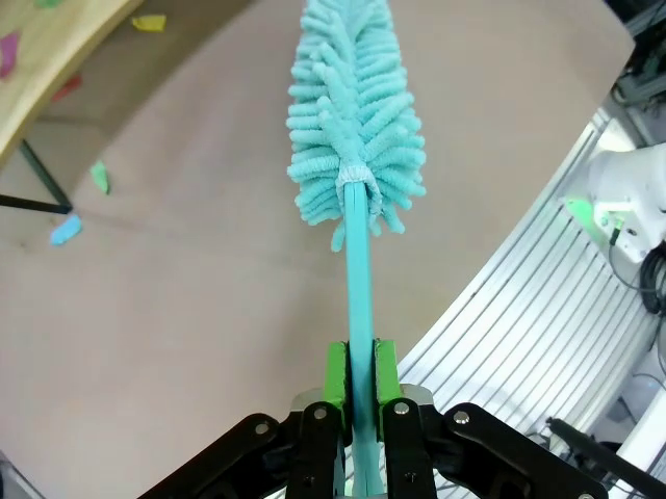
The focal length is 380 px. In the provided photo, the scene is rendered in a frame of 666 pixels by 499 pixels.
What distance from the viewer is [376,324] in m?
0.395

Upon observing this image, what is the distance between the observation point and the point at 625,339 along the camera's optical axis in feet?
1.926

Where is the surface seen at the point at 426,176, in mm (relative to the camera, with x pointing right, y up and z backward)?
(95, 87, -397)

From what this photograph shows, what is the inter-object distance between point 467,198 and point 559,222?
11.11 inches

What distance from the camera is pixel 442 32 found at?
0.395 meters

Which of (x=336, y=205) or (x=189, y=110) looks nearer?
(x=336, y=205)

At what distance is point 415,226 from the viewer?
39.7 centimetres

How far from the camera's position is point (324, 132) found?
15.9 centimetres

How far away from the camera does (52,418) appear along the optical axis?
360mm

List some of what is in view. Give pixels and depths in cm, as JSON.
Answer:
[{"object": "teal handle", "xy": [359, 292], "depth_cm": 14.5}]

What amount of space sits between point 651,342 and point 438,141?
67.4 cm

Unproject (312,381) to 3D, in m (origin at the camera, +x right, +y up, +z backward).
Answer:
(-0.027, -0.134, -0.391)

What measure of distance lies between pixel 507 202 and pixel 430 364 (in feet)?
0.901

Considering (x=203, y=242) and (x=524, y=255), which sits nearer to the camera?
(x=203, y=242)

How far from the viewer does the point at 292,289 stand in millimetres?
386

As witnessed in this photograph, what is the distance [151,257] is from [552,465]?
39.4cm

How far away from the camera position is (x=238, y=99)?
37.7cm
